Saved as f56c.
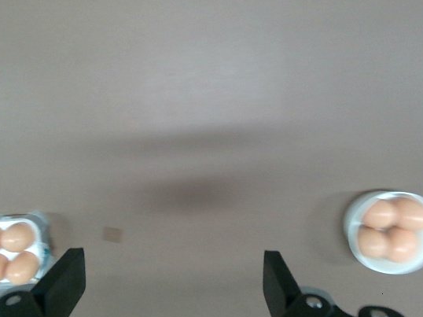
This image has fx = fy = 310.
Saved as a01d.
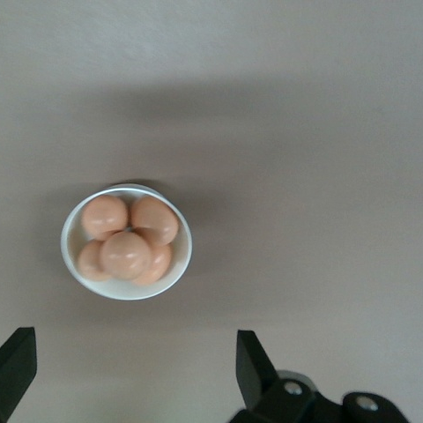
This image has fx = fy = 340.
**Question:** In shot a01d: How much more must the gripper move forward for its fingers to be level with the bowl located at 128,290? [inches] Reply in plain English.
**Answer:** 7.1 in from the fingertips.

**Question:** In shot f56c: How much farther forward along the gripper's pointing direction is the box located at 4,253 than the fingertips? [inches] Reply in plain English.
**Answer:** About 10.5 in along the axis.

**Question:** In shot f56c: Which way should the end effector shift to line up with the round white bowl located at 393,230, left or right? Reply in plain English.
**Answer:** Right!

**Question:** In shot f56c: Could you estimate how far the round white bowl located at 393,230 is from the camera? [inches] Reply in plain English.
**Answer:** Depth: 17.0 in.

